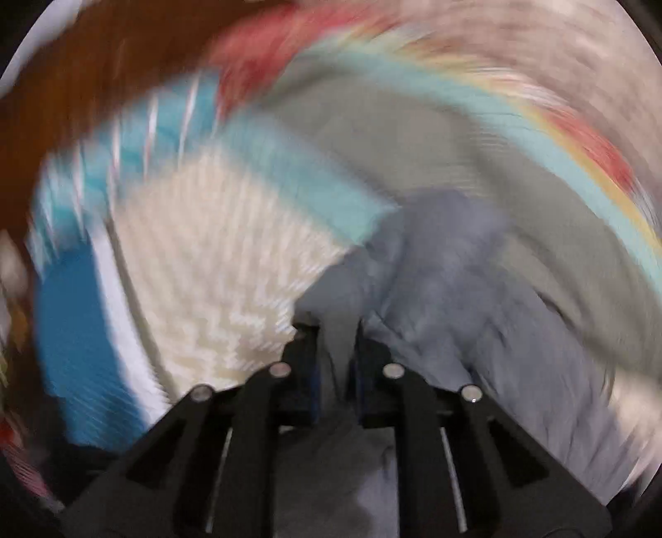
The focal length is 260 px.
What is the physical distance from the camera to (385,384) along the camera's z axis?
0.076m

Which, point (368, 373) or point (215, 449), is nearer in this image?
point (215, 449)

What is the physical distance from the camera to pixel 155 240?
0.185 m

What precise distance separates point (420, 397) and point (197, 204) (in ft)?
0.738

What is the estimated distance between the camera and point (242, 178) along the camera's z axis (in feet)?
0.720

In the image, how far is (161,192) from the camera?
0.202 m

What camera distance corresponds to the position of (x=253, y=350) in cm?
17.2

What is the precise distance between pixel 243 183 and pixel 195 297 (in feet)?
0.367

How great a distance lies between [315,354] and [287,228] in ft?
0.449

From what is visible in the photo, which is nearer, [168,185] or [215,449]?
[215,449]

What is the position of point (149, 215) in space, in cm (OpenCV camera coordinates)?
(-17.6, -4.7, 19.2)

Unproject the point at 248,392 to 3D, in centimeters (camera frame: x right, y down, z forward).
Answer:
(-2.7, 3.9, 6.8)

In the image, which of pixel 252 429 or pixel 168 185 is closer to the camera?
pixel 252 429

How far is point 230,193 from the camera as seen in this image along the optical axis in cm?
21.3

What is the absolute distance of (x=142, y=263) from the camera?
6.90 inches

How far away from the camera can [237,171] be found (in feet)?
0.727

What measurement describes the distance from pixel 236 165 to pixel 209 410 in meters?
0.223

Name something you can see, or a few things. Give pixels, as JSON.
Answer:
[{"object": "jacket", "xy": [476, 323]}]
